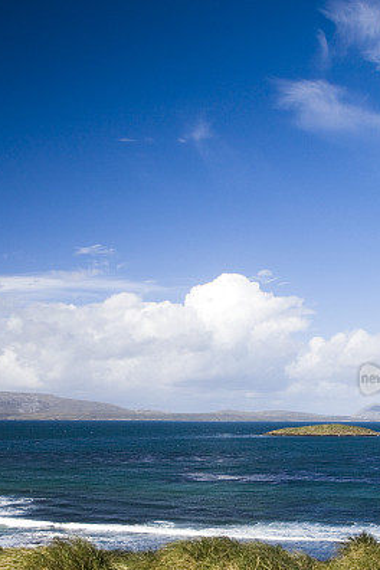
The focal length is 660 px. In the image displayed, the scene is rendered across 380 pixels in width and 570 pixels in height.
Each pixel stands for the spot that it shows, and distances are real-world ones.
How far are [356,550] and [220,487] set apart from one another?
1503 inches

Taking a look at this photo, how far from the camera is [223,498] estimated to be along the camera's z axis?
44.4 meters

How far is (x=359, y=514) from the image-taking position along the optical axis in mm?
37404

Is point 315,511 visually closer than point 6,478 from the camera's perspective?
Yes

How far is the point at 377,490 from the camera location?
159 feet

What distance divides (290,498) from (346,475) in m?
18.7

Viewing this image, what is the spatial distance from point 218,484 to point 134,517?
1870 cm

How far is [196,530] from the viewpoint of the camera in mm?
32341

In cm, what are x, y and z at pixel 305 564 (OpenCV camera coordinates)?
(303, 741, 1640)

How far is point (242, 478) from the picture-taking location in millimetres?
59321

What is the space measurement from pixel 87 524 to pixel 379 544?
22312 millimetres

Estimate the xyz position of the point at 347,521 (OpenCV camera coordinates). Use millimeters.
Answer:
(8774, 13396, 35240)

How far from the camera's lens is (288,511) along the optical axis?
39390 mm

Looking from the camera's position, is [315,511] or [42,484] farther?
[42,484]

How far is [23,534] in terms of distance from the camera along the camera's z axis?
103 ft

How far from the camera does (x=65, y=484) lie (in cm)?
5219

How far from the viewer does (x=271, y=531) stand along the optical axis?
32.3 m

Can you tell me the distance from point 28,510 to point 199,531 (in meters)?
12.8

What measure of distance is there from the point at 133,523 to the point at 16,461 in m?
46.9

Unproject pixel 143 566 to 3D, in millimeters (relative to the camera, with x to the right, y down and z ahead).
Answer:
(-1080, 6551, 14481)
